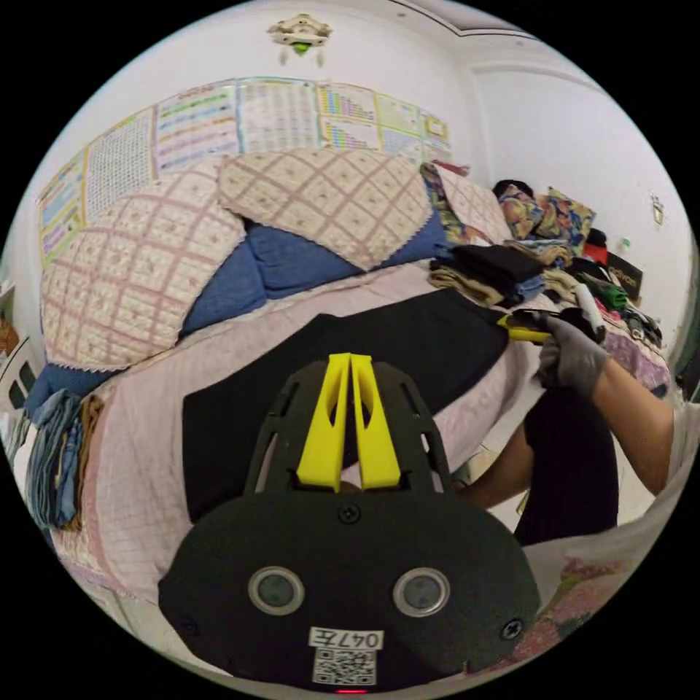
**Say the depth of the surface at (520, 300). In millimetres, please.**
I'd say 780 millimetres.

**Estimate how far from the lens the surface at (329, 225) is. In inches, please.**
37.4 inches or so.

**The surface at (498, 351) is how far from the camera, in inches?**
21.9 inches from the camera.

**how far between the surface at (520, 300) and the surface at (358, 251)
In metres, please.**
They're about 0.883 metres apart.

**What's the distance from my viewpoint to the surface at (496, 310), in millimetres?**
I'd say 694 millimetres.

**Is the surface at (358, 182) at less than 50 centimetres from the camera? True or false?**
False.

